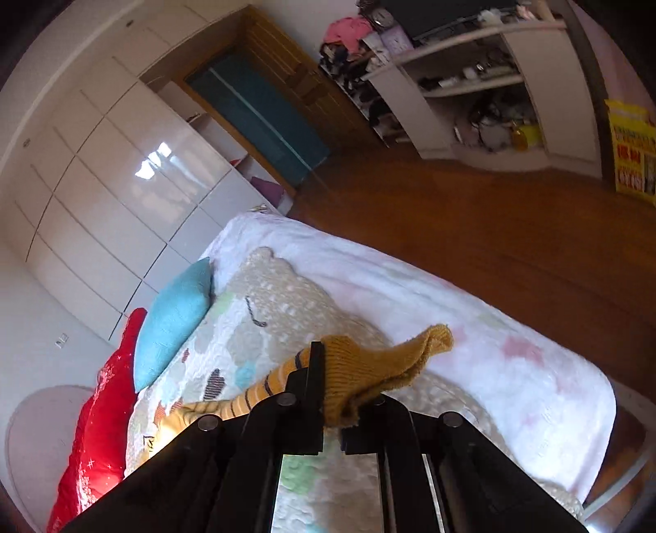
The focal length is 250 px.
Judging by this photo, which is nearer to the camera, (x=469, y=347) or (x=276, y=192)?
(x=469, y=347)

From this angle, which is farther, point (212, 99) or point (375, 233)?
point (212, 99)

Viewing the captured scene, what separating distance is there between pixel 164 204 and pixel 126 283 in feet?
2.652

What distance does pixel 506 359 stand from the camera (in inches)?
6.46

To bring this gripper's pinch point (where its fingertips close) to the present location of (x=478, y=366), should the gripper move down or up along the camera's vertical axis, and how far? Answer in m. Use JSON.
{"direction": "down", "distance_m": 0.036}

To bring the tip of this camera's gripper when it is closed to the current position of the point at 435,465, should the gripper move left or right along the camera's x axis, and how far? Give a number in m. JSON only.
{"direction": "right", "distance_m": 0.035}

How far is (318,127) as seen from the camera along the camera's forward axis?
8.574 ft

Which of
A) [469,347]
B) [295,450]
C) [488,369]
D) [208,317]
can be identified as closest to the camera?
[295,450]

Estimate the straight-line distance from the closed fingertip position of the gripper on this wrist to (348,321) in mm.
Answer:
169

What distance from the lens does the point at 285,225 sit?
67.3 centimetres

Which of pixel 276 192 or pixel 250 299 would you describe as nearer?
pixel 250 299

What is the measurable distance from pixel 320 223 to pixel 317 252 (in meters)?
1.523

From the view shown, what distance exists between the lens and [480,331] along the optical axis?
0.197 m

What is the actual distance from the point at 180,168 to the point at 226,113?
1146 mm

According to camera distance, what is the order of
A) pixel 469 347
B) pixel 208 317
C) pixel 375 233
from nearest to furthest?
pixel 469 347 → pixel 208 317 → pixel 375 233

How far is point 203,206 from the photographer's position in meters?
1.879

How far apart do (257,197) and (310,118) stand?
1.357 metres

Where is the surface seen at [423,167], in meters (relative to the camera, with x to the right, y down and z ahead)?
(0.666, -0.771, 1.469)

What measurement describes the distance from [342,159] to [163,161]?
1.870 meters

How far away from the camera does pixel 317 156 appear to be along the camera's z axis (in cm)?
296.4

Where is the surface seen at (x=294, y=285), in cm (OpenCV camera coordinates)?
(-4.5, 0.5, 38.9)

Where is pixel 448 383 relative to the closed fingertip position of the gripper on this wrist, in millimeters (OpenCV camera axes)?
(107, 52, 58)

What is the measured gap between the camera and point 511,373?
15.4 centimetres

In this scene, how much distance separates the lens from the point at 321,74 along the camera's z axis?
169.0 cm

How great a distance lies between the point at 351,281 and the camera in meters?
0.350

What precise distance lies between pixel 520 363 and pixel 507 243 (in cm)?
86.7

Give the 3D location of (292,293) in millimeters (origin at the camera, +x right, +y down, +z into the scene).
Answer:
(-47, 17, 383)
